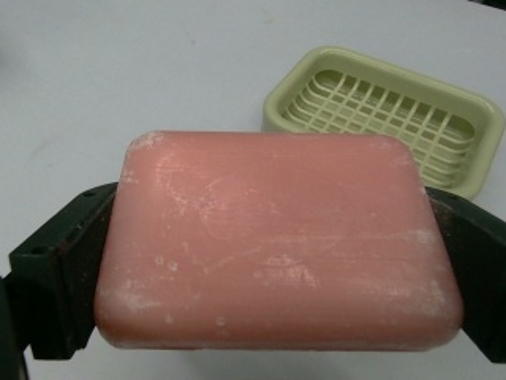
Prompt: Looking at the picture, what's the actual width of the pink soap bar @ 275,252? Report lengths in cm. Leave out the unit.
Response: 5.1

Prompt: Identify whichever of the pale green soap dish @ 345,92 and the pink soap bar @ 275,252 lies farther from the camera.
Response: pale green soap dish

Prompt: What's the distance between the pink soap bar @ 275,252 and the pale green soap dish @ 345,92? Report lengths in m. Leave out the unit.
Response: 0.199

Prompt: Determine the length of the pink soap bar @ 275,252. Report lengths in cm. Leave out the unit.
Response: 7.4

